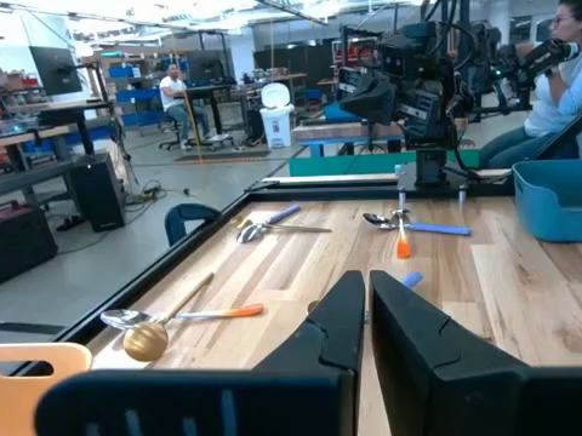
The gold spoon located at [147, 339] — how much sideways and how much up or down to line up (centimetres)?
19.0 centimeters to the left, then 18.3 centimeters down
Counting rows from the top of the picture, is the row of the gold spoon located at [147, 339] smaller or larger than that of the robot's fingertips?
larger
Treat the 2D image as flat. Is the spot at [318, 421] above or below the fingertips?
below
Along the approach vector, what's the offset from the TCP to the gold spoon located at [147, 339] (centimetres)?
22.1 centimeters
